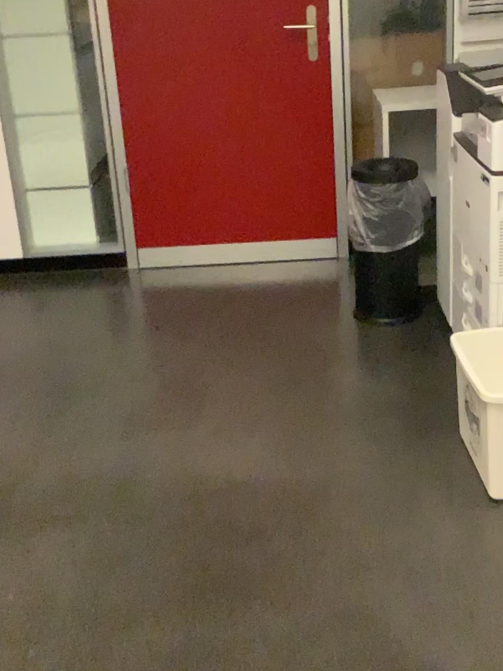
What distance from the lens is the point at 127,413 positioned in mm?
3022

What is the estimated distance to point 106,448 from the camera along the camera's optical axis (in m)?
2.83

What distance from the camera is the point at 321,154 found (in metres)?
4.05

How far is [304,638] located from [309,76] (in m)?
2.58

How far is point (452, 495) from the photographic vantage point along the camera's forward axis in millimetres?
2464

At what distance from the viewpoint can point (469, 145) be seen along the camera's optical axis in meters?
2.64

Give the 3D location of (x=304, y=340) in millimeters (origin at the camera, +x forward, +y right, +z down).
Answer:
(3448, 198, 16)

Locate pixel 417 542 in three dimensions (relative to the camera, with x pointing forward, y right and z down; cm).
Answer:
(230, 40, 50)

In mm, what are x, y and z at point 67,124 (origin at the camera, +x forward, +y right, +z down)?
(4182, -846, -966)

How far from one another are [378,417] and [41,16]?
7.87 feet

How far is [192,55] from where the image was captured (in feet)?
12.8

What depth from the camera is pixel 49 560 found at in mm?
2345

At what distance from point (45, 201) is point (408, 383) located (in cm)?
210

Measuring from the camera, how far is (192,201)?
420 cm

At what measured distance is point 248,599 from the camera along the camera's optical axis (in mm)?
2164

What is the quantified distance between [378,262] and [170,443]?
1171mm
